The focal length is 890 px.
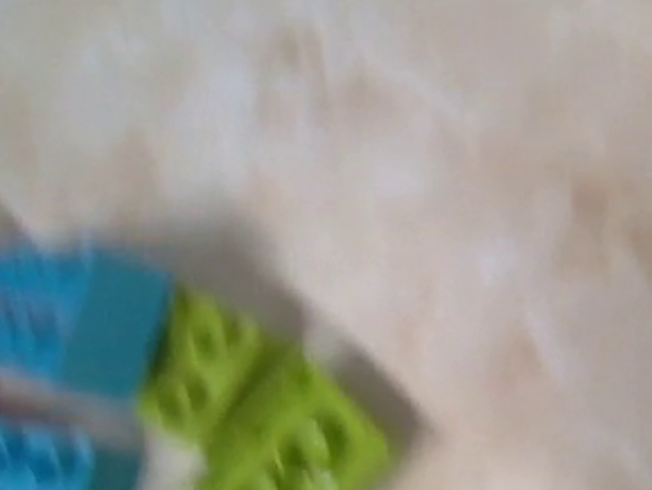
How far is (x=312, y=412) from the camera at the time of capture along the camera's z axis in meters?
0.201

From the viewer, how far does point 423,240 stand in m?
0.212

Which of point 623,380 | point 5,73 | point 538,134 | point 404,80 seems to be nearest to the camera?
point 623,380

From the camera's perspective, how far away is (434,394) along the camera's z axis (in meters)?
0.198

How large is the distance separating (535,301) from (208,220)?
0.093m

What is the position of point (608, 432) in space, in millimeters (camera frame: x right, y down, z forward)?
(58, 39, 176)

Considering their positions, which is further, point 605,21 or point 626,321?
point 605,21

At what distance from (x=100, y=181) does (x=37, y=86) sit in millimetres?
44

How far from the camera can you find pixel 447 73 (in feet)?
0.736

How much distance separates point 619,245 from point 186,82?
5.23 inches

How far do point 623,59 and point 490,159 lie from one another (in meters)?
0.038

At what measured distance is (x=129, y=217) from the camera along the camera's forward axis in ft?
0.843

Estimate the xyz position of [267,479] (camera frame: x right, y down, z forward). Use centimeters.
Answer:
(-1.3, 5.2, 19.8)

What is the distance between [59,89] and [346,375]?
0.440 ft

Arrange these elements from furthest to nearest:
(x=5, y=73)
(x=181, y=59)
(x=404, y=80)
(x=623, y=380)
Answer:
(x=5, y=73) → (x=181, y=59) → (x=404, y=80) → (x=623, y=380)

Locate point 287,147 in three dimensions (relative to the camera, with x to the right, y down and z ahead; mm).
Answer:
(-9, -24, 240)

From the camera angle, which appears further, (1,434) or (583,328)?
(1,434)

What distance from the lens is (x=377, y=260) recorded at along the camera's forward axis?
0.216 meters

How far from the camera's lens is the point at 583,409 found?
0.592ft

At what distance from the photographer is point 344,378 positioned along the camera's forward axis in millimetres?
210

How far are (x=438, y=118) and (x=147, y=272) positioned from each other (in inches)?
3.05

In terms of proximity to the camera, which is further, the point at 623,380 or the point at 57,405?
the point at 57,405

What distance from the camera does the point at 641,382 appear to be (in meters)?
0.176
